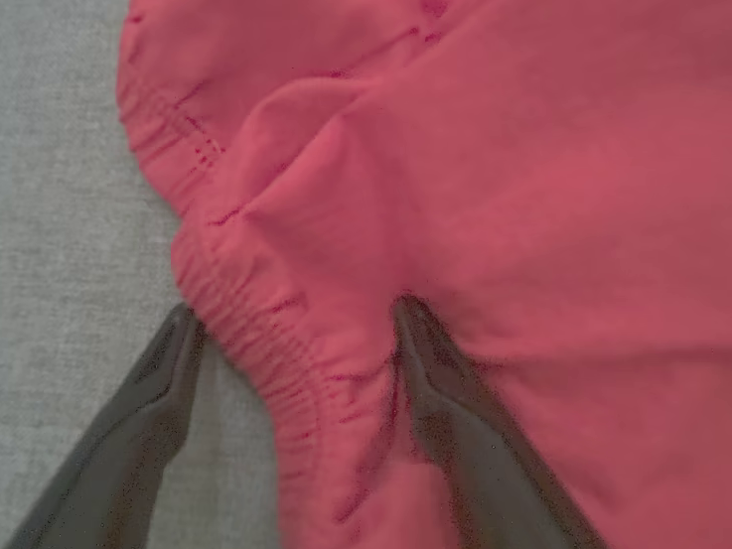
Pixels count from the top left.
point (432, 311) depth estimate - 10 centimetres
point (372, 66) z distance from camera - 10 centimetres
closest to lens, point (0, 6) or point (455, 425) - Point (455, 425)
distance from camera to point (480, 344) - 9 centimetres
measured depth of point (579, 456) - 9 centimetres
